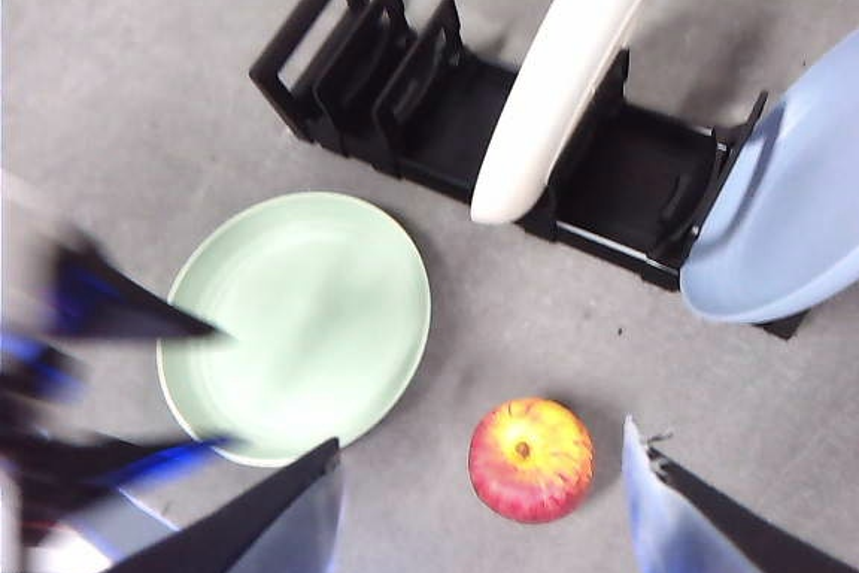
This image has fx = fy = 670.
Is the green plate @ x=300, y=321 less than 200 millimeters from the gripper's fingertips? (yes/no)
no

Is the rack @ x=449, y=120 less than 1000 millimeters from the gripper's fingertips? (yes/no)
yes

Is the apple less than 400 millimeters from the gripper's fingertips? (yes/no)
yes

